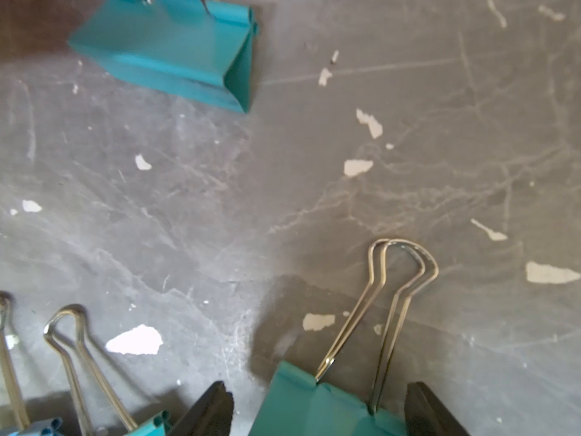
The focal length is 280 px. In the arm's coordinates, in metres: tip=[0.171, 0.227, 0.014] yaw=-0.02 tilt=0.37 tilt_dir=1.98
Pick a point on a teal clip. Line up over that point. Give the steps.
Teal clip: pixel (328, 430)
Spot straight below the gripper: (315, 395)
Gap right in the image ~ 0.006 m
Gap up in the image ~ -0.009 m
Image right, in the arm's axes = (cos(yaw), sin(yaw)) = (cos(-0.02), sin(-0.02)) = (1.000, -0.020)
Image up, in the arm's axes = (-sin(yaw), cos(yaw)) = (0.020, 1.000)
Move = gap right * image right + gap up * image up = 0.006 * (1.000, -0.020) + (-0.009) * (0.020, 1.000) = (0.006, -0.009) m
Goal = tip + move = (0.171, 0.227) + (0.006, -0.009) = (0.177, 0.218) m
Length of the move = sqrt(0.006**2 + (-0.009)**2) = 0.011 m
Lined up already (within 0.02 m)? 0.011 < 0.02, so yes
